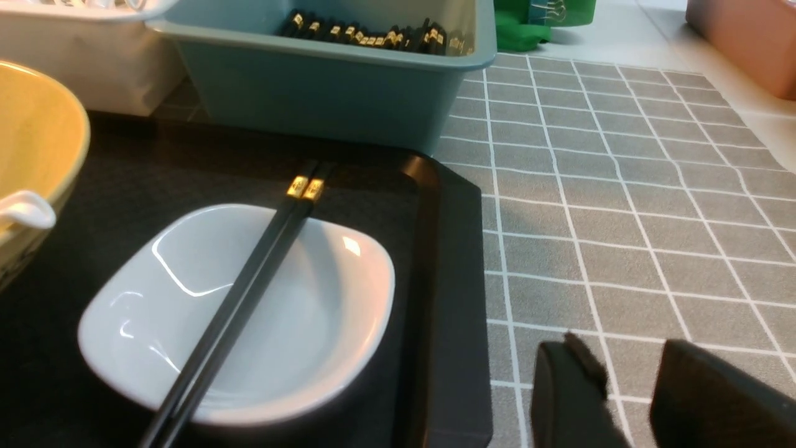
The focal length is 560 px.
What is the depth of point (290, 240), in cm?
29.0
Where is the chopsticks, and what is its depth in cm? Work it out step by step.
Position in the image: (248, 292)
Edge pixels: (224, 299), (250, 315)
Size in the image = √((250 - 224)² + (315 - 299)²) = 31 px
Physical size ≈ 1.4 cm
Distance from the camera = focal length × physical size / size in the image = 560 × 1.4 / 31 = 25.3 cm
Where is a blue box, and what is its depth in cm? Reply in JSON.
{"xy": [336, 87], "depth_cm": 36.4}
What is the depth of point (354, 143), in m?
0.399
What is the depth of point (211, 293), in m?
0.284
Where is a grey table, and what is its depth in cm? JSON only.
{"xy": [622, 206], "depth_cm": 39.5}
